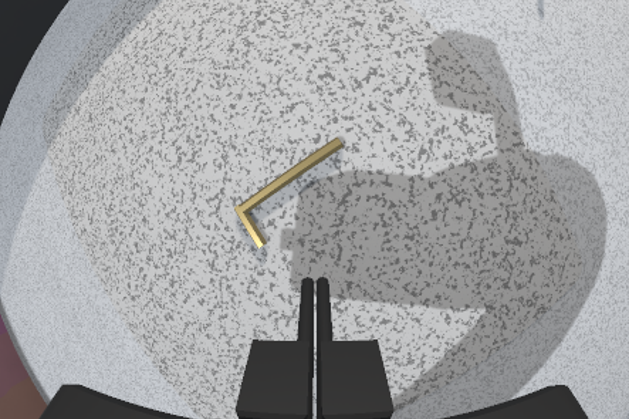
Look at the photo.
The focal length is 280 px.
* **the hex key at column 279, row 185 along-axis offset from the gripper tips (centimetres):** 3.0
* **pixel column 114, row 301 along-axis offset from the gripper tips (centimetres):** 3.7
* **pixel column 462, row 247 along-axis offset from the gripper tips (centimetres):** 1.3
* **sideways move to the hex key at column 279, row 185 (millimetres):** 17 to the left
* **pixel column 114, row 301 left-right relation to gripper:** left
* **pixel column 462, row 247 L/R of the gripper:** right
